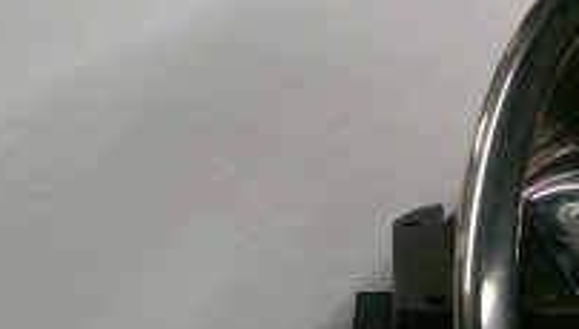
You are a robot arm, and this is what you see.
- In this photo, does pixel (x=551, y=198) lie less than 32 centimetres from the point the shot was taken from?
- Yes
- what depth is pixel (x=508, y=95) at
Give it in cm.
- 8.0 centimetres
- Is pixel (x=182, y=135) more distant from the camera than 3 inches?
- Yes
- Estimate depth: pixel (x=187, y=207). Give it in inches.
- 5.8 inches
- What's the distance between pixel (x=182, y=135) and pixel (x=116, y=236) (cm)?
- 2.8 centimetres
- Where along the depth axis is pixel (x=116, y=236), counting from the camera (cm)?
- 14.0 centimetres
